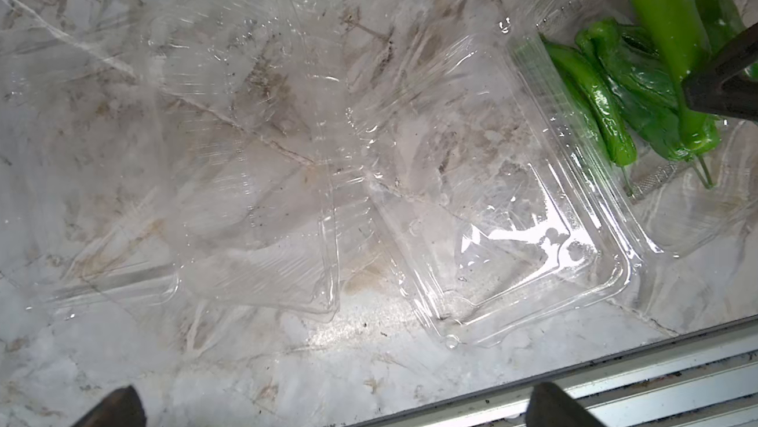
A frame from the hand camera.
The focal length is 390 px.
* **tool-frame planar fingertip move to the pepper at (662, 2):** Right 0.182 m, up 0.074 m
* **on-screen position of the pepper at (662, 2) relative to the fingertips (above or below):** Above
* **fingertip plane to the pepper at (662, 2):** 0.175 m
